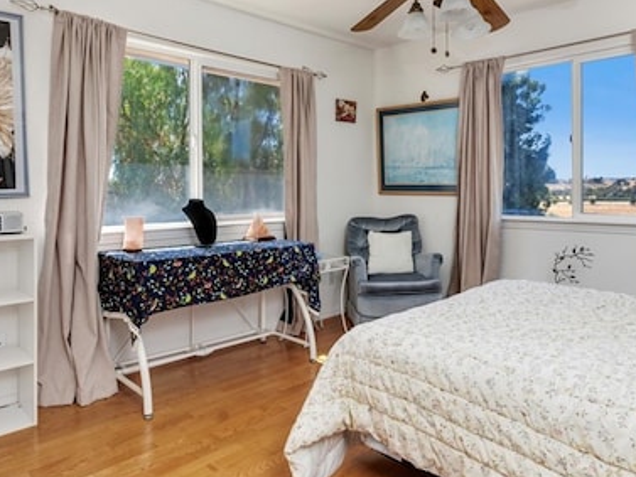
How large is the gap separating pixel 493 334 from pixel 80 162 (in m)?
2.40

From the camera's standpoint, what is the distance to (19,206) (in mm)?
2758

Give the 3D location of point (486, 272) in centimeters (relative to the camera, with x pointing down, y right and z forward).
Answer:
(25, 131, 382)

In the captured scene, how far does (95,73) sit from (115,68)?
0.44 feet

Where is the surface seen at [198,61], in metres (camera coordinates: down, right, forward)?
(-1.26, -0.85, 3.43)

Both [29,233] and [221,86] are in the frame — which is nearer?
[29,233]

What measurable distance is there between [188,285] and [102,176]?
0.84 meters

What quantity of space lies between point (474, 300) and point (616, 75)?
2.20m

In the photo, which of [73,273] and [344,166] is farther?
[344,166]

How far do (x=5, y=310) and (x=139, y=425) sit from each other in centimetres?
98

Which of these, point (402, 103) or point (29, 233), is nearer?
point (29, 233)

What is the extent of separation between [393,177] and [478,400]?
3.23 meters

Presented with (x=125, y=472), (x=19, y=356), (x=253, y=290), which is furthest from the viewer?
(x=253, y=290)

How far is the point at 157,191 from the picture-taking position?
335 cm

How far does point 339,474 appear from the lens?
2.20 meters

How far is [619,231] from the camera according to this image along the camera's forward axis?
10.9 feet

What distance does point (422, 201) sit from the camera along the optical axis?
4.44m

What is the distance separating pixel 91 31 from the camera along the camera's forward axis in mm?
2820

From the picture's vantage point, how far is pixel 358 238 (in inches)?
170

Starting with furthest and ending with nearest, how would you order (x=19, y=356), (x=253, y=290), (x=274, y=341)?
(x=274, y=341) → (x=253, y=290) → (x=19, y=356)

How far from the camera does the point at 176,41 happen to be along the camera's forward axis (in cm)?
325

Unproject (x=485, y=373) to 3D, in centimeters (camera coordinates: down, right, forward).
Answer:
(42, 53, 159)

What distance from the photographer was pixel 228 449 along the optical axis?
239 cm
